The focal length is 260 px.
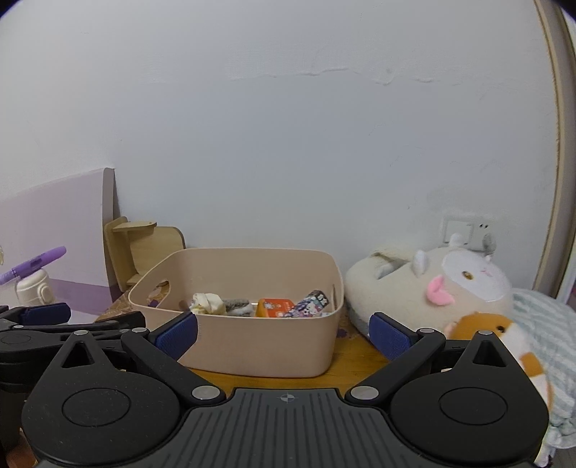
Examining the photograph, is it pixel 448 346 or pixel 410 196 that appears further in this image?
pixel 410 196

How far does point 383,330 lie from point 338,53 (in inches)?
21.21

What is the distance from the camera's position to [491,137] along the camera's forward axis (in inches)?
17.39

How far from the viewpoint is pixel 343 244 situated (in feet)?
1.903

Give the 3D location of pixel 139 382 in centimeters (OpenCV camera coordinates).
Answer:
(-3.7, 3.3, 5.5)

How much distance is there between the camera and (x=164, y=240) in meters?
0.556

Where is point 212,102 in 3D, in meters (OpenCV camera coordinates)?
(-0.157, -0.316, 0.491)

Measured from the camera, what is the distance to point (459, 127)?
17.68 inches

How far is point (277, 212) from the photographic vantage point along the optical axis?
1.869ft

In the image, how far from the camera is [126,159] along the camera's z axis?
553 mm

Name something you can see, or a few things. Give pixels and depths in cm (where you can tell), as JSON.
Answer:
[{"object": "striped cloth", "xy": [554, 346]}, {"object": "orange plush", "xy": [504, 335]}, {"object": "grey sock", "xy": [235, 304], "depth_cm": 44.7}, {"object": "cream plush cow", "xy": [432, 288], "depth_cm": 30.0}]

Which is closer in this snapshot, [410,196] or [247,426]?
[247,426]

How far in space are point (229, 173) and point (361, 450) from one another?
0.564 meters

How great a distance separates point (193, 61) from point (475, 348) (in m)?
0.649

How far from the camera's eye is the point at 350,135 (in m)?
0.493

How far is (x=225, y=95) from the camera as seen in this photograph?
483 millimetres

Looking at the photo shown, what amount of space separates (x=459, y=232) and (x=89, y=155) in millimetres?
968

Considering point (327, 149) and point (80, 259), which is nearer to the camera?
point (327, 149)
